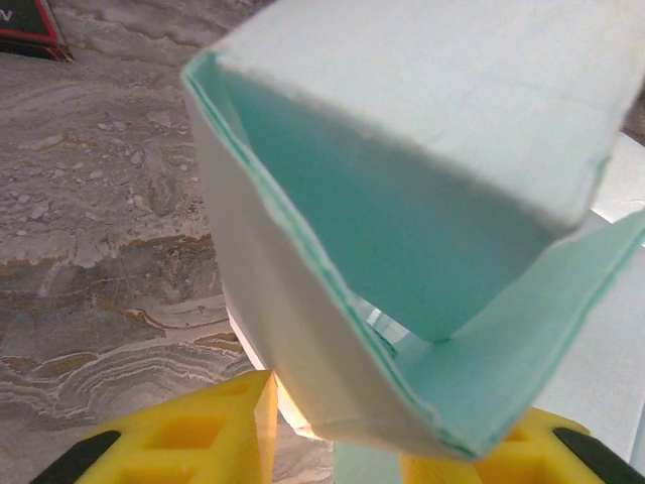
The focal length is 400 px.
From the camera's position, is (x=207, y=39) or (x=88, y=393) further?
(x=207, y=39)

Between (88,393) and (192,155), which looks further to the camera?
(192,155)

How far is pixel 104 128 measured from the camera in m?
0.157

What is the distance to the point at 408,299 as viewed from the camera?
81mm

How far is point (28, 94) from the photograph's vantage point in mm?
156

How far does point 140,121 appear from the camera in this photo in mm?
161

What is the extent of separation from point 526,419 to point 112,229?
138 mm

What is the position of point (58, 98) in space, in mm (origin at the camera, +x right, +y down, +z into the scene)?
(-109, -58, 158)

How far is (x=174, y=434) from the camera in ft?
0.230

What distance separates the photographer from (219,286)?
0.140 metres

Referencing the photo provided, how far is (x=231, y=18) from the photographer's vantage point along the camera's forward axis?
19.4 cm

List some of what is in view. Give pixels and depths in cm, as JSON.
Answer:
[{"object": "marbled table", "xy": [91, 212], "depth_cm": 14.2}, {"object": "half-folded mint paper box", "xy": [424, 192], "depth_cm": 5.8}]

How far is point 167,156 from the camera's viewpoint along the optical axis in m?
0.157

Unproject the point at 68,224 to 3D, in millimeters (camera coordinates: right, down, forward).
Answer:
(-92, -6, 139)

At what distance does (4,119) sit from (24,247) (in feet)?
0.183

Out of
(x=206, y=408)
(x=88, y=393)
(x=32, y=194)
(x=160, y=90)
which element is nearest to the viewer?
(x=206, y=408)

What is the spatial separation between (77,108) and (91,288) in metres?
0.077

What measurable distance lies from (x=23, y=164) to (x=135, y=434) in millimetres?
129
